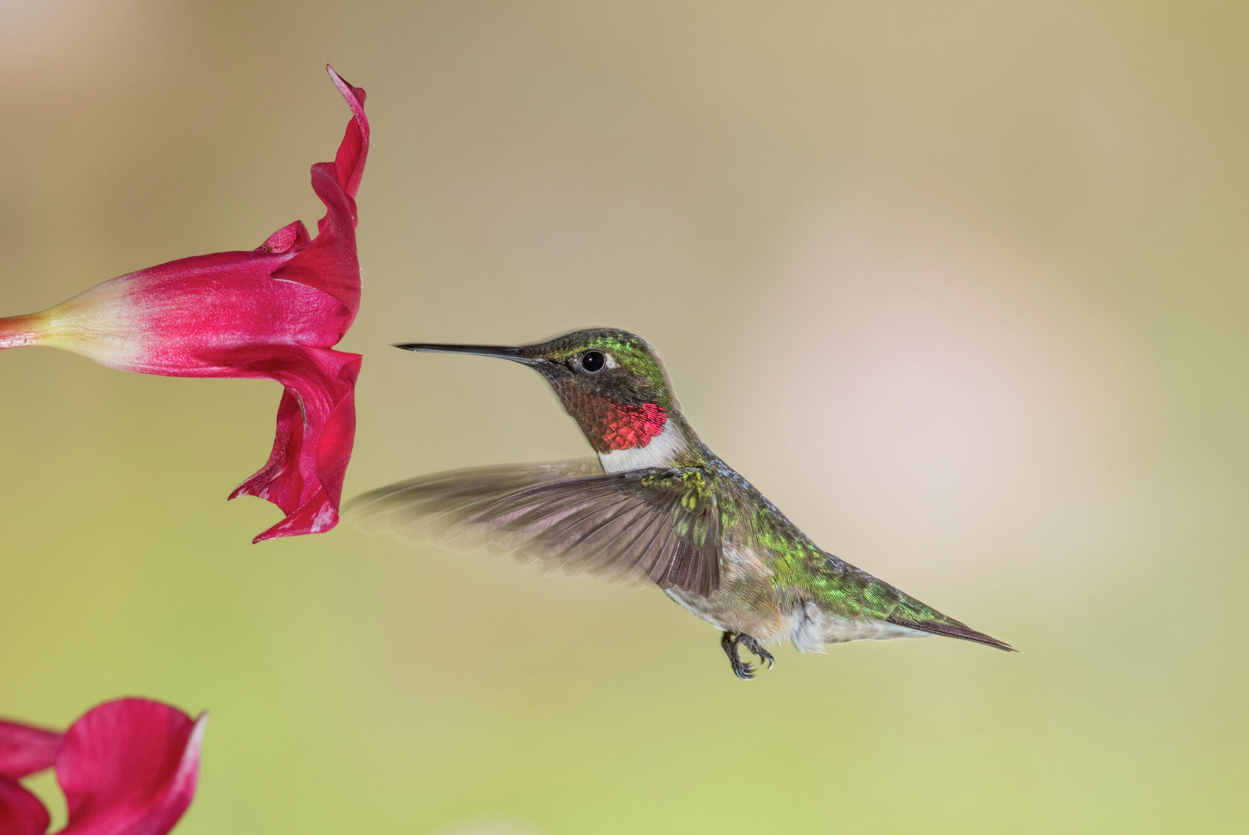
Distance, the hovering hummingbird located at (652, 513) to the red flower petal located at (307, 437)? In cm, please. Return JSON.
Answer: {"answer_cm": 5.2}
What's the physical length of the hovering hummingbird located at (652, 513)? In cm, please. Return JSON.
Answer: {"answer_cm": 9.0}
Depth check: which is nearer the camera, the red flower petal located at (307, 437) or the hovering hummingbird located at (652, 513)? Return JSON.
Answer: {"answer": "red flower petal"}
